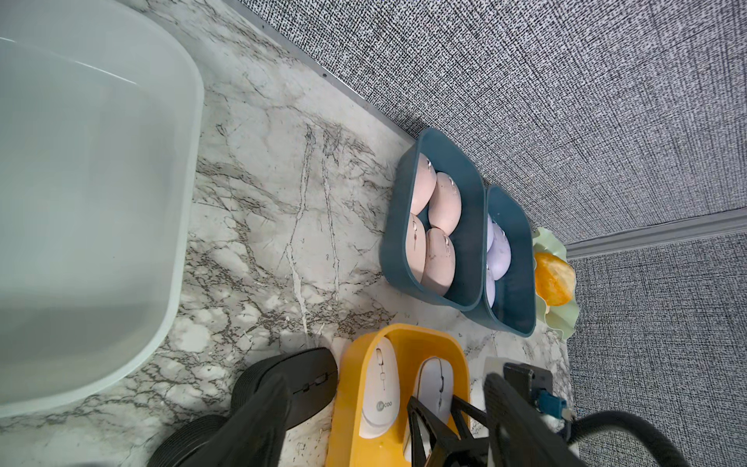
(1) How much should the claw move across and up or down to aim at the translucent white tub at column 81, row 202? Answer in mm. Format: JSON Count left and up as positive.
Solution: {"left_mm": 225, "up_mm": 22}
(2) Along the approach axis only, how far from the fingertips to the translucent white tub at column 81, row 202? Answer in mm. Format: JSON
Solution: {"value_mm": 123}
